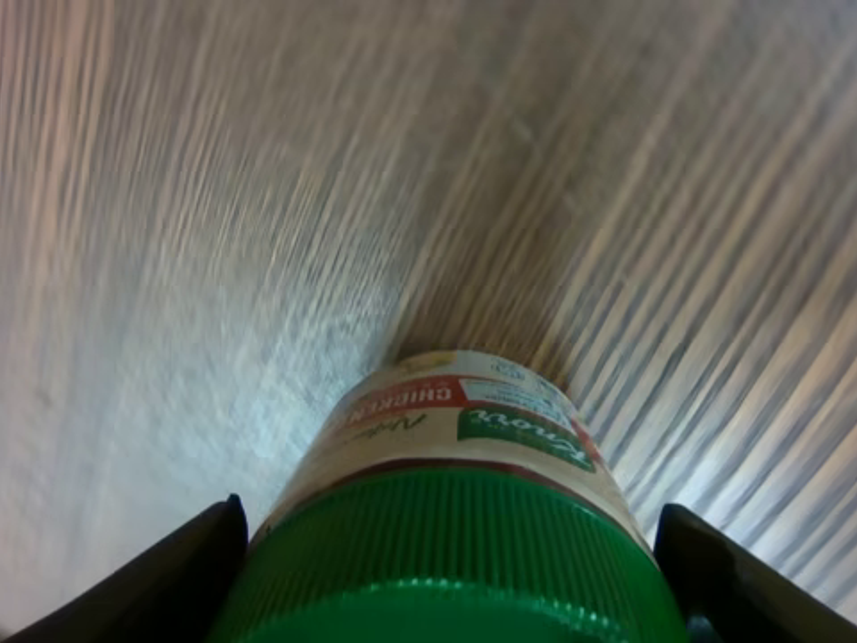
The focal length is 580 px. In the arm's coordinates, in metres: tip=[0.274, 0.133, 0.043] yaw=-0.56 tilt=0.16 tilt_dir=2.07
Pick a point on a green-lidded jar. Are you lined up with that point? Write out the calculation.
Green-lidded jar: at (450, 533)
Spot straight below the gripper: (483, 382)
Gap right in the image ≈ 0.004 m
Gap up in the image ≈ 0.019 m (measured parallel to the ground, though from here the point appears below the landing spot)
Image right, in the arm's axes = (cos(yaw), sin(yaw)) = (cos(-0.56), sin(-0.56)) = (0.847, -0.531)
Image up, in the arm's axes = (-sin(yaw), cos(yaw)) = (0.531, 0.847)
Move = gap right × image right + gap up × image up = 0.004 × (0.847, -0.531) + 0.019 × (0.531, 0.847) = (0.013, 0.014) m
Target = tip + move = (0.274, 0.133) + (0.013, 0.014) = (0.287, 0.147) m
Length of the move = √(0.013² + 0.014²) = 0.019 m
Lined up (within 0.02 m)? 0.019 < 0.02, so yes
